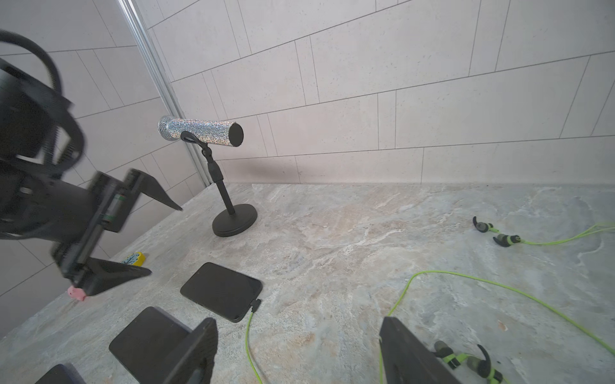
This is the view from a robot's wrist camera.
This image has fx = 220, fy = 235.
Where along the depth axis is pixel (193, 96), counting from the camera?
0.683m
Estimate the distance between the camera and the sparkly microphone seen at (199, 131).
0.415m
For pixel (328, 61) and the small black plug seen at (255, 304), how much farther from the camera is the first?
0.129m
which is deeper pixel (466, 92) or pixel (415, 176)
pixel (415, 176)
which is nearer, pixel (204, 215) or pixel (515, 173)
pixel (515, 173)
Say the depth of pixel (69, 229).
0.225m
